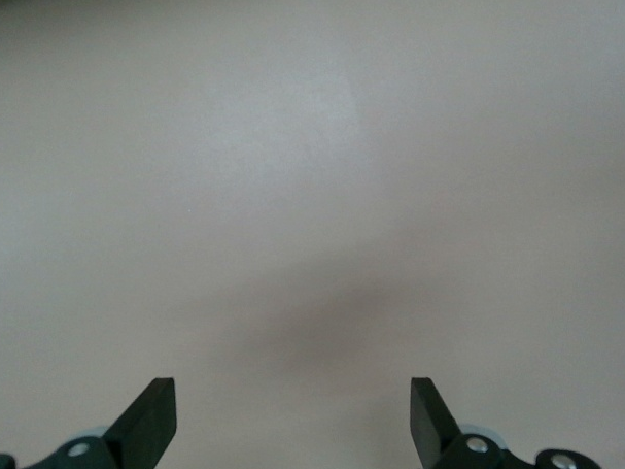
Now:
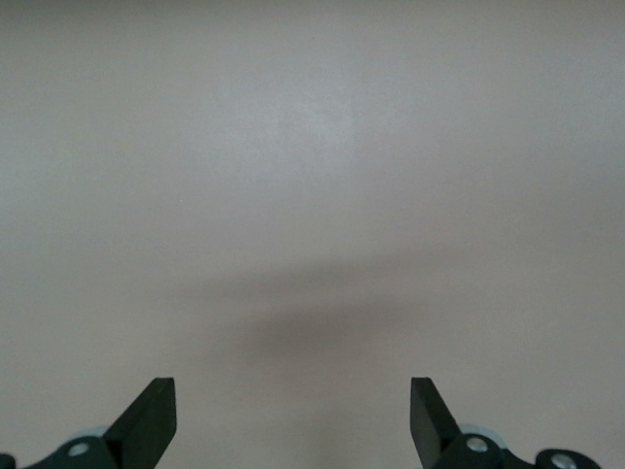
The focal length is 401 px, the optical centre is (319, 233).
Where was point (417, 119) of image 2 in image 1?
[418, 77]
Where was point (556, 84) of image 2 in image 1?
[557, 12]
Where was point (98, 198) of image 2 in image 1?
[103, 224]
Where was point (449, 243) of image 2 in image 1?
[475, 202]
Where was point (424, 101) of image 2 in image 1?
[422, 58]
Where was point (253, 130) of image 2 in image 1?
[250, 122]
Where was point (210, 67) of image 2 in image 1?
[193, 65]
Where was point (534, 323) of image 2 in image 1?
[578, 267]
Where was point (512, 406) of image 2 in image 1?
[570, 358]
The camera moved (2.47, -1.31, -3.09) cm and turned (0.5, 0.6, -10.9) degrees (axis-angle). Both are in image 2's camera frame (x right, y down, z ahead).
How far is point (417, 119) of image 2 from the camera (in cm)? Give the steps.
Same point in image 1: (418, 77)
Lens distortion: small
Corrected for the turn = (418, 77) rotated by (-0.5, -0.6, 10.9) degrees = (440, 102)
Parallax in x = 440 - 417 = 23 px
Pixels from centre = 440 - 319 = 121 px
Depth = (focal length · move right - pixels from centre · move ahead) / parallax = (401 · 2.47 - 121 · (-3.09)) / 23 = (990.47 - (-373.89)) / 23 = 1364.36 / 23 = 59.3 cm
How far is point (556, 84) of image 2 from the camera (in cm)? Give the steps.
Same point in image 1: (557, 12)
Lens distortion: small
Corrected for the turn = (557, 12) rotated by (-0.5, -0.6, 10.9) degrees = (587, 66)
Parallax in x = 587 - 556 = 31 px
Pixels from centre = 587 - 319 = 268 px
Depth = (focal length · move right - pixels from centre · move ahead) / parallax = (401 · 2.47 - 268 · (-3.09)) / 31 = (990.47 - (-828.12)) / 31 = 1818.59 / 31 = 58.7 cm
